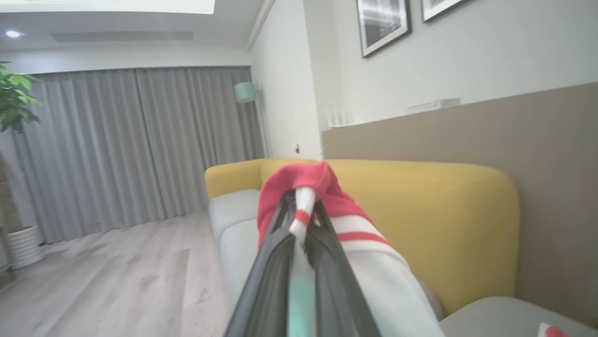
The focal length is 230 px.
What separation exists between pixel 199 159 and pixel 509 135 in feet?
11.411

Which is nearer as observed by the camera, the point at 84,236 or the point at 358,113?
the point at 358,113

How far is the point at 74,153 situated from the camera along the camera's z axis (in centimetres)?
282.8

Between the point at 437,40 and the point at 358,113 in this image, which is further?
the point at 358,113

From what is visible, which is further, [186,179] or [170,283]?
[186,179]

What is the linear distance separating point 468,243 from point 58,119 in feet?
13.773

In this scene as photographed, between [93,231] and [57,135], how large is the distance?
4.296ft

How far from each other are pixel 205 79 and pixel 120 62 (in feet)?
3.548

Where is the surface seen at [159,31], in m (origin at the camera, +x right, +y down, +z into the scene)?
(-1.763, -1.863, 2.794)

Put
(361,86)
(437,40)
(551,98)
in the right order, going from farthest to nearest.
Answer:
(361,86) > (437,40) > (551,98)

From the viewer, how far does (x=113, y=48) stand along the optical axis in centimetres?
287.1

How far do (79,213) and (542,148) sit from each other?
4.299 m

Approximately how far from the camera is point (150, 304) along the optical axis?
133.0cm

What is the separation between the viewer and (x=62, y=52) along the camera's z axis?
265.6 centimetres

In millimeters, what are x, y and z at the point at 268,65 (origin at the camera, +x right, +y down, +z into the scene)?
(-374, -1397, 2810)

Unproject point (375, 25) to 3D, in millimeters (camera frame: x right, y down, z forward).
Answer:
(508, -1009, 1480)

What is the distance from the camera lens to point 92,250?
91.86 inches

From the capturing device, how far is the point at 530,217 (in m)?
0.721

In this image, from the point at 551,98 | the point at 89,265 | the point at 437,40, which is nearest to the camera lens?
the point at 551,98

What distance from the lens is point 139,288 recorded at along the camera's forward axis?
4.983 feet

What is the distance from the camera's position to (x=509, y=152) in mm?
751

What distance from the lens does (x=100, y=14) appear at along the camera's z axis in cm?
227.9

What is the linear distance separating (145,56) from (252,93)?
154.1 cm
